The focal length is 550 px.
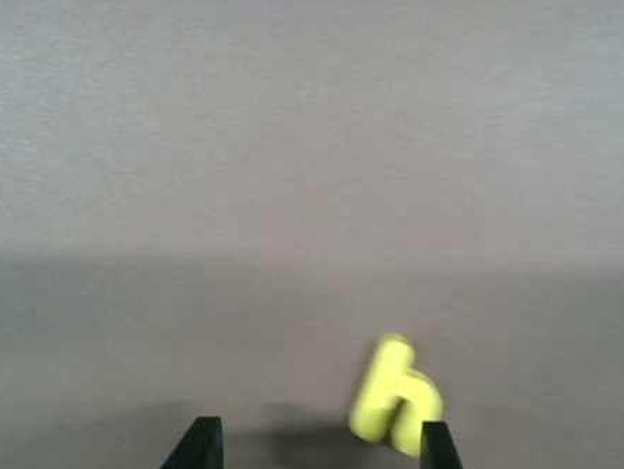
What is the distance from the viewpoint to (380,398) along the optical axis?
0.17 meters

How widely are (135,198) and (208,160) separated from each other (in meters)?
0.03

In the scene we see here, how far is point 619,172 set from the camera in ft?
0.54

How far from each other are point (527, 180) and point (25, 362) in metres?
0.17

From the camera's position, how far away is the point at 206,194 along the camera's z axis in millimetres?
171

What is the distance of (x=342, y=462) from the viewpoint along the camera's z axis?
0.574 feet

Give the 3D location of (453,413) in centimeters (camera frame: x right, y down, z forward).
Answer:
(4.6, 5.8, 17.2)

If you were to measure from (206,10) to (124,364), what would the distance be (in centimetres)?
11.2

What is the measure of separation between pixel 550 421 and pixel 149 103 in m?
0.16

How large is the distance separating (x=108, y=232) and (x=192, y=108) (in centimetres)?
4.6

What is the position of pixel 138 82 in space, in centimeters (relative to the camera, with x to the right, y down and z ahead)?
(-5.2, -4.6, 17.0)

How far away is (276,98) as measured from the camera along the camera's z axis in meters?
0.17

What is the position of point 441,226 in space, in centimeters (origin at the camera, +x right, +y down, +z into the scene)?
(4.0, -0.2, 16.8)

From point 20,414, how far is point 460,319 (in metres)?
0.14

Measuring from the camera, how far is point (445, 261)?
169 mm

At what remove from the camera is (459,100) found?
6.50 inches

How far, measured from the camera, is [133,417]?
0.18 metres

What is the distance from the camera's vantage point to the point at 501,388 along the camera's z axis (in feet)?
0.56
